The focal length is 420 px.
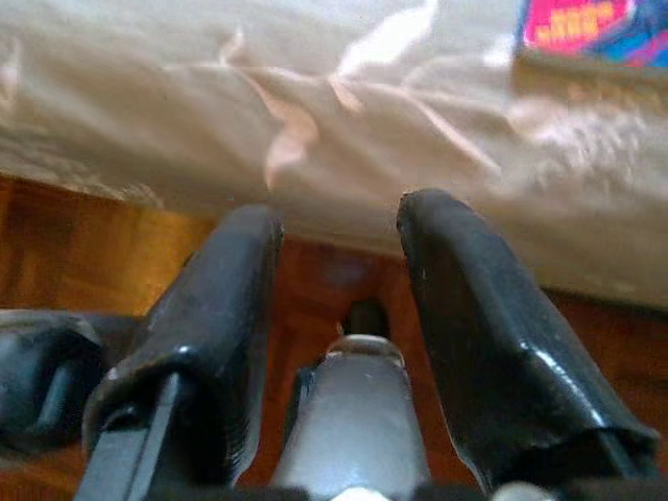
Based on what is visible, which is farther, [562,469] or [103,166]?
[103,166]

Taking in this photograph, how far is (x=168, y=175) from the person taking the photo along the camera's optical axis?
0.869 feet

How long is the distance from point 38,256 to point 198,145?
2.606ft

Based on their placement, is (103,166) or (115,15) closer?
(115,15)

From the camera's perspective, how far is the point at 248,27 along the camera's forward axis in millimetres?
218

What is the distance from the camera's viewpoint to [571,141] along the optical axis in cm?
20.1

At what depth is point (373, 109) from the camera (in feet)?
0.705

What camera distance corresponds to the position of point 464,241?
68 millimetres

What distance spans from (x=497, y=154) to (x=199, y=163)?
0.558 ft

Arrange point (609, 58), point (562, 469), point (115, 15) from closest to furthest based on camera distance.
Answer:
1. point (562, 469)
2. point (609, 58)
3. point (115, 15)

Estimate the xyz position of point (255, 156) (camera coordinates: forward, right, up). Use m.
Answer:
(0.239, -0.044, 0.053)

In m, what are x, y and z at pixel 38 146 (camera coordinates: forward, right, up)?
(0.273, -0.194, 0.067)

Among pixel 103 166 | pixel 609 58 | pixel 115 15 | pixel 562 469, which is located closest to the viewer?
pixel 562 469

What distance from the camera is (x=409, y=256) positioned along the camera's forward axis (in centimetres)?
9.4

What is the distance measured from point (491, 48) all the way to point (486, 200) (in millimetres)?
76

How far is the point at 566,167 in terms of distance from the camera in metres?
0.204

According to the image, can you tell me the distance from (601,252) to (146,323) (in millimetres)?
238

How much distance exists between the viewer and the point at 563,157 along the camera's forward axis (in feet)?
0.667

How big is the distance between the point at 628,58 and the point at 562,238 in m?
0.090

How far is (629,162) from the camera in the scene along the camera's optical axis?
19.9 centimetres

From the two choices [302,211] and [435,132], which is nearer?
[435,132]

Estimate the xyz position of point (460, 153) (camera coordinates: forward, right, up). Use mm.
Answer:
(213, 68, 48)

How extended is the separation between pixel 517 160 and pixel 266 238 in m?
0.172
